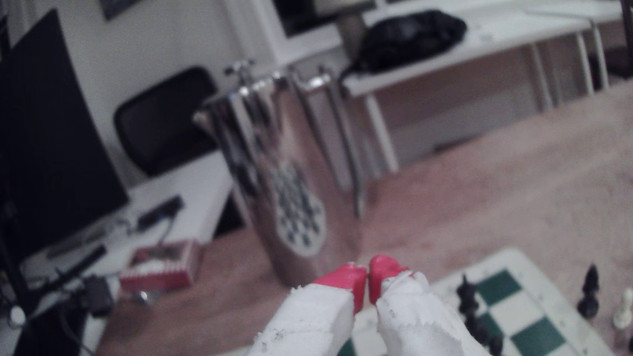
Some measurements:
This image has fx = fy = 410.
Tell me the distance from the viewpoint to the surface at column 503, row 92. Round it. 117 cm
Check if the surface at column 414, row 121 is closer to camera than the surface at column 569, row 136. no
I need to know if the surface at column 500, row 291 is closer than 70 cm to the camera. yes
